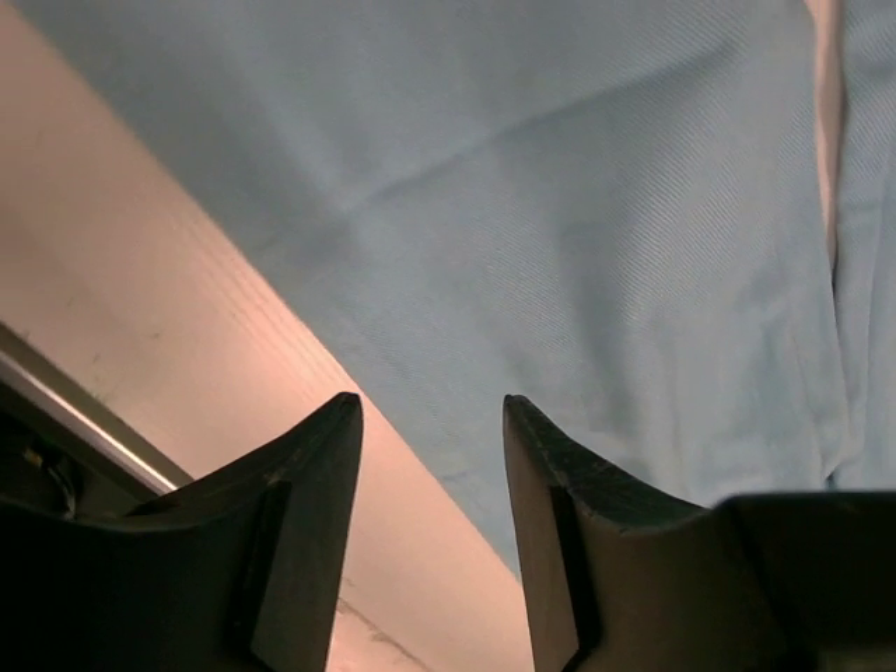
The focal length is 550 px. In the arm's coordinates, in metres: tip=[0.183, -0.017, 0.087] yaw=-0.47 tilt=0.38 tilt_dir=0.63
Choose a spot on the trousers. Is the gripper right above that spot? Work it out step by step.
Trousers: at (602, 210)
Where the gripper would land: (401, 281)
Offset right in the image ≈ 0.078 m
Offset up in the image ≈ 0.026 m
Image right, in the arm's axes = (cos(yaw), sin(yaw)) = (cos(-0.47), sin(-0.47)) = (0.892, -0.453)
Image up, in the arm's axes = (-sin(yaw), cos(yaw)) = (0.453, 0.892)
Move = offset right * image right + offset up * image up = 0.078 * (0.892, -0.453) + 0.026 * (0.453, 0.892) = (0.081, -0.012) m
New position = tip + move = (0.183, -0.017) + (0.081, -0.012) = (0.264, -0.029) m
Distance to move = sqrt(0.081^2 + (-0.012)^2) = 0.082 m
Lined up (within 0.02 m)? 0.082 >= 0.02, so no
